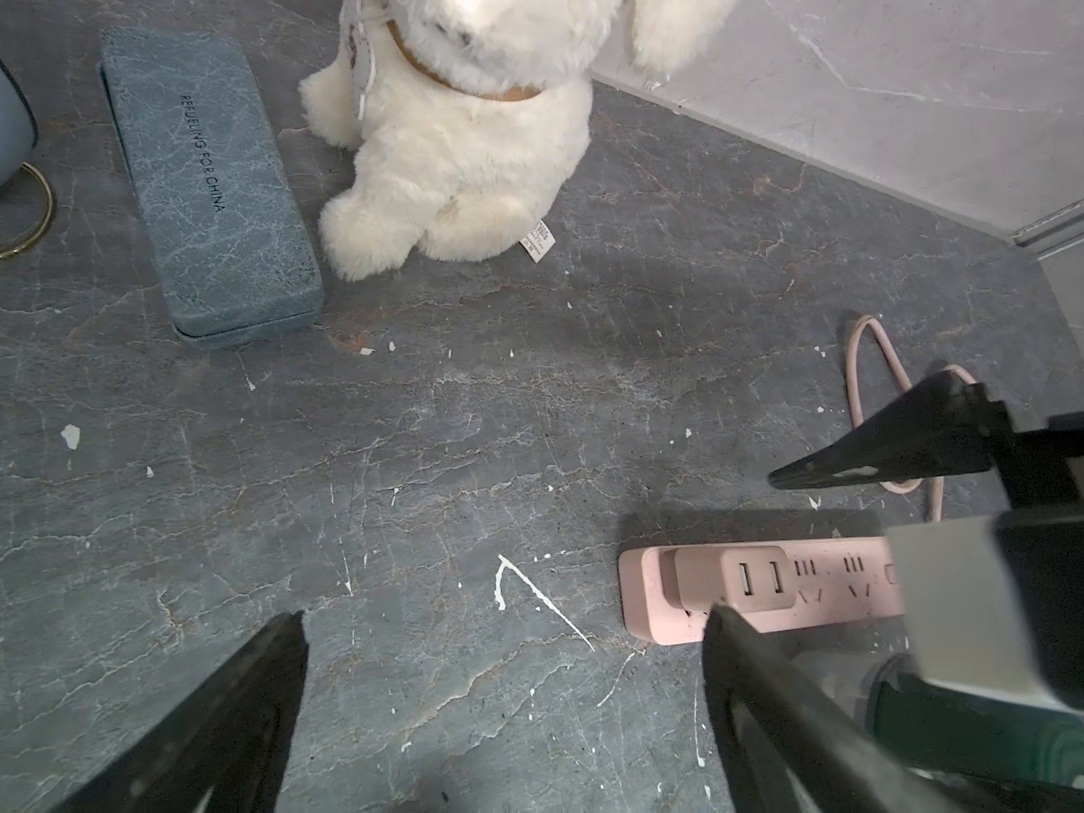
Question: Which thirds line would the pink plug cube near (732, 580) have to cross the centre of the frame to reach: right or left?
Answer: left

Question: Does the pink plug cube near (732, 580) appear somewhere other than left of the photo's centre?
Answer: yes

